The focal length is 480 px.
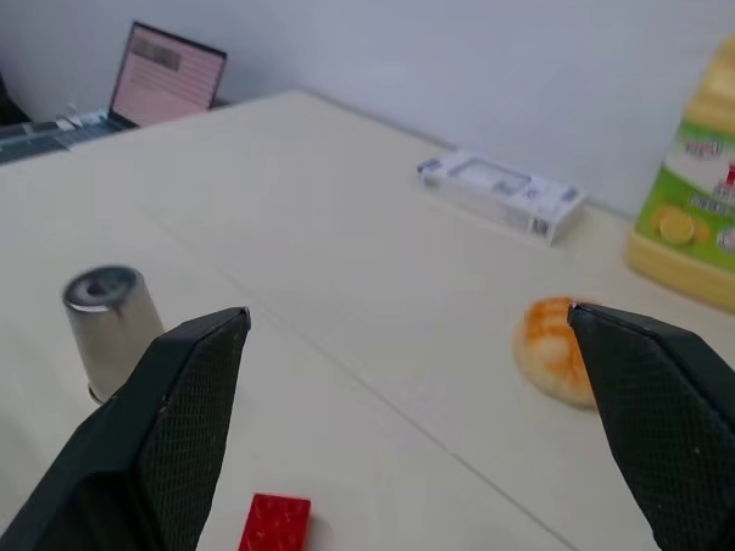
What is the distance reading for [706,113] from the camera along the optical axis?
36.4 centimetres

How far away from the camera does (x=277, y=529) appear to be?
0.722ft

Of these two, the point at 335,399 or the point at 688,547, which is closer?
the point at 688,547

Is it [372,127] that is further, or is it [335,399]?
[372,127]

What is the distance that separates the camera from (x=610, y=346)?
88 millimetres

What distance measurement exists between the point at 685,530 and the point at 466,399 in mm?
262

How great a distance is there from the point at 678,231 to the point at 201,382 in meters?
0.43

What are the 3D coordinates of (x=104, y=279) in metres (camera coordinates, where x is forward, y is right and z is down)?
(0.268, -0.148, 0.003)

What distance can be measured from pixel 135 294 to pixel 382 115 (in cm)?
54.5

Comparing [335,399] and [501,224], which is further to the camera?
[501,224]

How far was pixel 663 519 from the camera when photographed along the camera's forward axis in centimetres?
7.2

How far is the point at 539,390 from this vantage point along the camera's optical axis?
332 millimetres

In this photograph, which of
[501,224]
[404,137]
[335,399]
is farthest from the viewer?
[404,137]

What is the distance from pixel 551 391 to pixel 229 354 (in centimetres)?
28.7

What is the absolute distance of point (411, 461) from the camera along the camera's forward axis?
284 millimetres

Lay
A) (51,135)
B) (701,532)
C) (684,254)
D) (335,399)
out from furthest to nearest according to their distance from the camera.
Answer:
(51,135) > (684,254) > (335,399) > (701,532)

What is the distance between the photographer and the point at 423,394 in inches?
12.76

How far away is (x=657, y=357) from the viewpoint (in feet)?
0.24

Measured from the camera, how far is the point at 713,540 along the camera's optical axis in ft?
0.20

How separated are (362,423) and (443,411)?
54 mm

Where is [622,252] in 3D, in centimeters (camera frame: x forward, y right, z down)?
(48.3, 25.6, -2.2)

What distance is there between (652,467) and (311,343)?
294 millimetres

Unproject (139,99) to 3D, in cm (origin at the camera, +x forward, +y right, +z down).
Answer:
(99.3, -47.5, -36.7)
